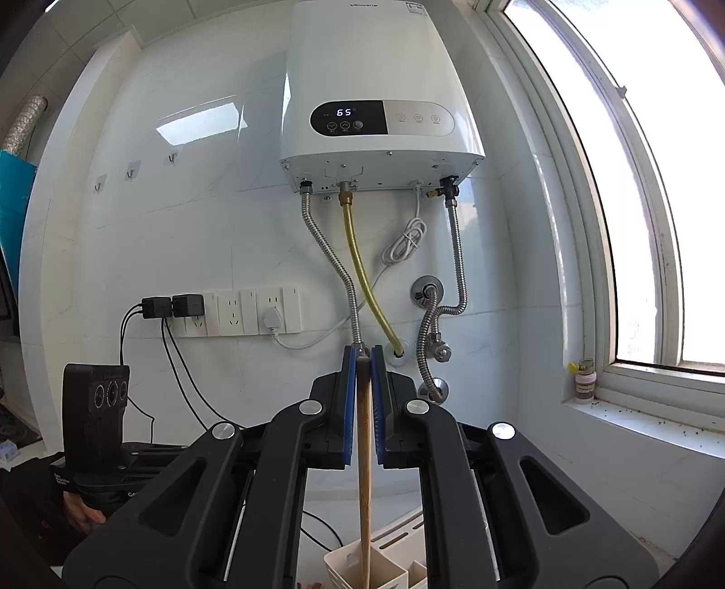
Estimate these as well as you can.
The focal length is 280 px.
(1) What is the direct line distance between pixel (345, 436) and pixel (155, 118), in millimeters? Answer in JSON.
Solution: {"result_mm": 916}
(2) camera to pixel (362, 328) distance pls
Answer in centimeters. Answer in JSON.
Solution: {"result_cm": 52.5}
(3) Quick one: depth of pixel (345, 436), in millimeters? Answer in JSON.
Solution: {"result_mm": 73}
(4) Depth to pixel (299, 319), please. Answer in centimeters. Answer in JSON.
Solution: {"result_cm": 51.2}
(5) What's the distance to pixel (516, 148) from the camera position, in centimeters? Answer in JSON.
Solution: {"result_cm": 47.5}
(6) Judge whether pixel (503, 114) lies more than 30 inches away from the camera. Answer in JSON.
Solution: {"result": false}
